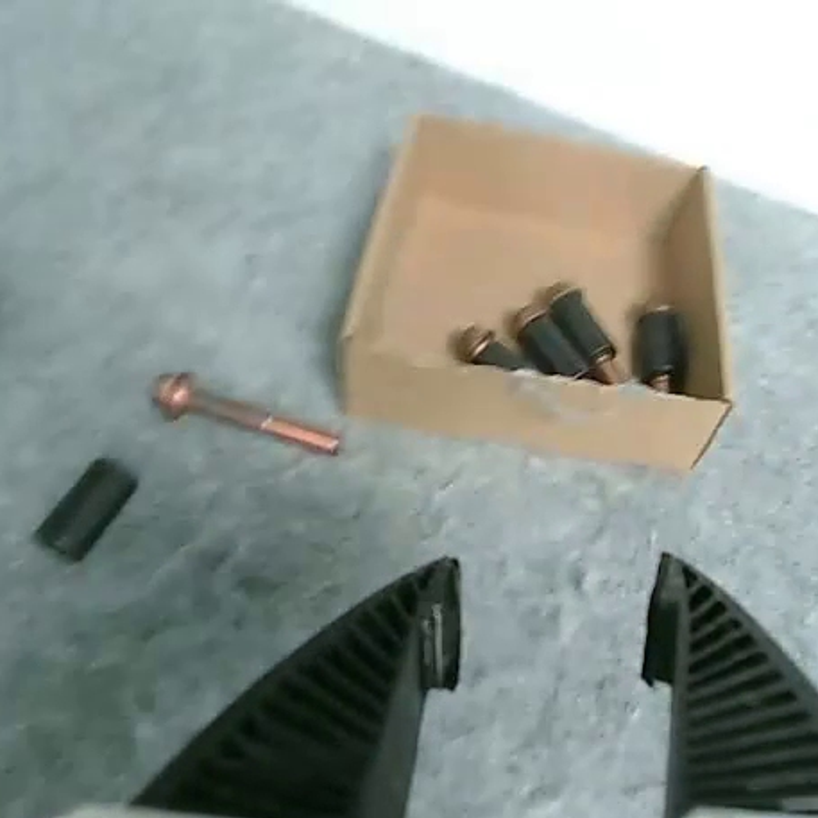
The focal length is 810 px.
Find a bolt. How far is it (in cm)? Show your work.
Pixel: (235, 414)
Edges: (154, 390), (320, 427)
Size in the image = √((320 − 154)² + (427 − 390)²) = 170 px
True size ≈ 6.3 cm
Depth = focal length × true size ÷ size in the image = 810 × 6.3 ÷ 170 = 30.0 cm
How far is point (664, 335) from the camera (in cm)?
35.8
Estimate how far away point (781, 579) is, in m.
0.314
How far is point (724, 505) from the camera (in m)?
0.331
